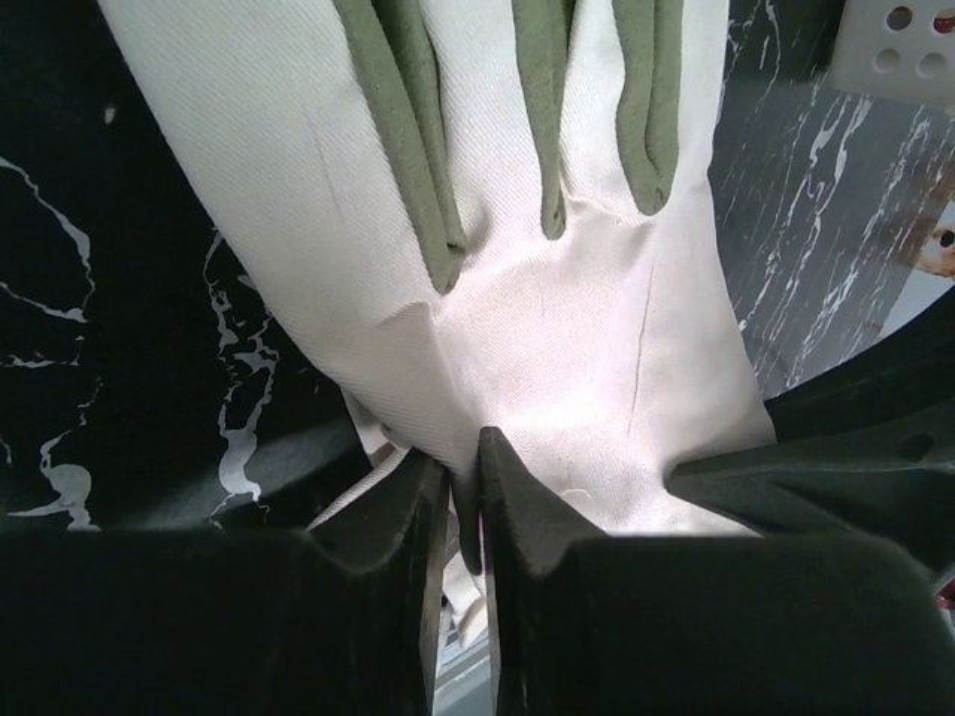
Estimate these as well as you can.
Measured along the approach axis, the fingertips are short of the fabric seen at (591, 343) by 3.5 centimeters.
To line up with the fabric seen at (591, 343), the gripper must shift right.
